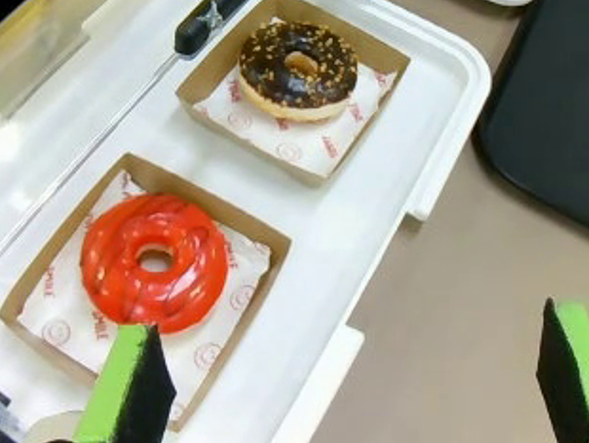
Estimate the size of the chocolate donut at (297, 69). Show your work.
True size ≈ 9.1 cm
Edges: (238, 67), (355, 75)
Size in pixels = √((355 − 238)² + (75 − 67)²) = 117 px
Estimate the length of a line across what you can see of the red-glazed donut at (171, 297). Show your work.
True size ≈ 8.9 cm
Edges: (84, 244), (225, 278)
Size in pixels = √((225 − 84)² + (278 − 244)²) = 145 px
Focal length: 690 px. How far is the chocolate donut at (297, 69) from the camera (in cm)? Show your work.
Depth = focal length × true size / size in pixels = 690 × 9.1 / 117 = 53.7 cm
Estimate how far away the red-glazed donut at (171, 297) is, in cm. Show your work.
Depth = focal length × true size / size in pixels = 690 × 8.9 / 145 = 42.4 cm
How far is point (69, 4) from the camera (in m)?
0.329
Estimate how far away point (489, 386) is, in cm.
42.6
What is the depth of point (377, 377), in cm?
42.1
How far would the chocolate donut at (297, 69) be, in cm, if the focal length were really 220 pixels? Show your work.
Depth = focal length × true size / size in pixels = 220 × 9.1 / 117 = 17.1 cm
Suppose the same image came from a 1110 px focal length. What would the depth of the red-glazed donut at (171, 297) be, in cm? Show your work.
Depth = focal length × true size / size in pixels = 1110 × 8.9 / 145 = 68.1 cm
